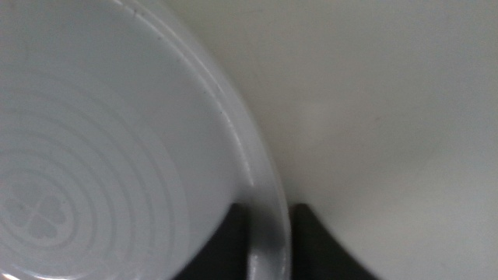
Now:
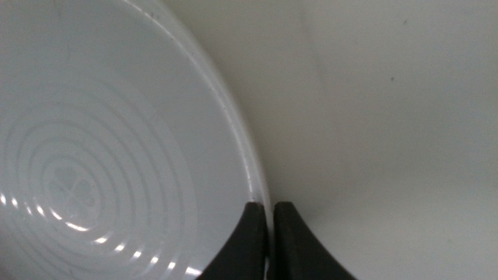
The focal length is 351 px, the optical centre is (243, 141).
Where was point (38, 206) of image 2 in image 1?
out of view
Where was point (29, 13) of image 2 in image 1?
out of view
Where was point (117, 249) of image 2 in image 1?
out of view
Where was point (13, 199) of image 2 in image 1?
out of view
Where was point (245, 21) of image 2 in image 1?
out of view
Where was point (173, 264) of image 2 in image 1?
out of view
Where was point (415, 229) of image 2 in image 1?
out of view
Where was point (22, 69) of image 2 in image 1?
out of view
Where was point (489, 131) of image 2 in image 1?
out of view
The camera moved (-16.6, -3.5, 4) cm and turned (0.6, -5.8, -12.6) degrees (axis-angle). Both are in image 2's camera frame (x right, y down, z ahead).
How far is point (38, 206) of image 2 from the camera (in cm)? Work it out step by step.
Match in image 1: out of view, so can't triangulate
Depth by eye ≈ 15.7 cm
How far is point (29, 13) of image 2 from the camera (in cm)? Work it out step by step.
Match in image 1: out of view, so can't triangulate
Depth by eye ≈ 12.8 cm
